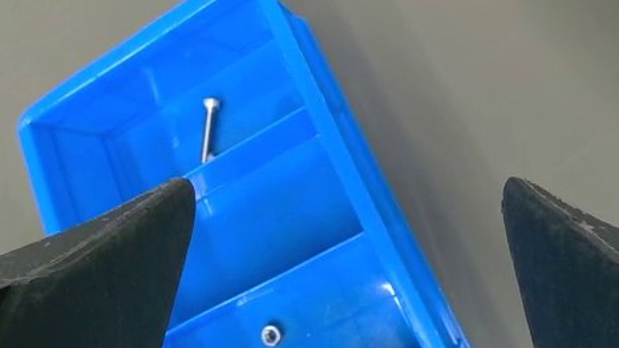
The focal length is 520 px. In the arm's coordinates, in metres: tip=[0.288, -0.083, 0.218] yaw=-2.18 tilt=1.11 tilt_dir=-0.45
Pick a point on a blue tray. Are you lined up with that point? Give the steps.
Blue tray: at (350, 286)
Spot straight below the gripper: (444, 214)
Offset right in the image ≈ -0.063 m
Offset up in the image ≈ -0.046 m
Image right, in the arm's axes = (cos(yaw), sin(yaw)) = (cos(-2.18), sin(-2.18)) = (-0.572, -0.820)
Image up, in the arm's axes = (-sin(yaw), cos(yaw)) = (0.820, -0.572)
Move = offset right * image right + offset up * image up = -0.063 * (-0.572, -0.820) + (-0.046) * (0.820, -0.572) = (-0.002, 0.078) m
Goal = tip + move = (0.288, -0.083) + (-0.002, 0.078) = (0.286, -0.005) m
Length of the move = sqrt((-0.002)^2 + 0.078^2) = 0.078 m
Lined up (within 0.02 m)? 0.078 >= 0.02, so no
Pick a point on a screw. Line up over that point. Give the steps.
Screw: at (210, 101)
Spot straight below the gripper: (444, 214)
Offset right in the image ≈ -0.168 m
Offset up in the image ≈ 0.084 m
Image right, in the arm's axes = (cos(yaw), sin(yaw)) = (cos(-2.18), sin(-2.18)) = (-0.572, -0.820)
Image up, in the arm's axes = (-sin(yaw), cos(yaw)) = (0.820, -0.572)
Move = offset right * image right + offset up * image up = -0.168 * (-0.572, -0.820) + 0.084 * (0.820, -0.572) = (0.165, 0.090) m
Goal = tip + move = (0.288, -0.083) + (0.165, 0.090) = (0.453, 0.007) m
Length of the move = sqrt(0.165^2 + 0.090^2) = 0.188 m
Lined up before the move (within 0.02 m)? 0.188 >= 0.02, so no
